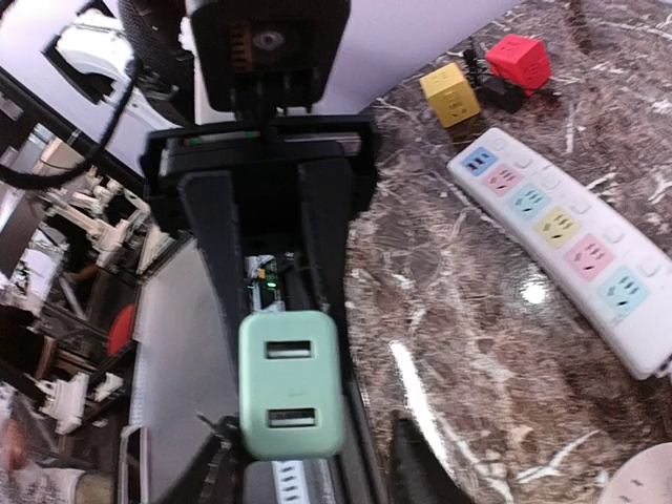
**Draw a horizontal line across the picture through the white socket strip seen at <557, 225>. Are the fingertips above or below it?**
Below

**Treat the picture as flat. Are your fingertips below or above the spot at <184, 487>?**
Above

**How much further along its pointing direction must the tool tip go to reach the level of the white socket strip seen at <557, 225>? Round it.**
19 cm

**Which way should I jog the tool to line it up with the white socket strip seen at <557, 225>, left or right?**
Right

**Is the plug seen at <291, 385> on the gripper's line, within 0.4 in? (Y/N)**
N

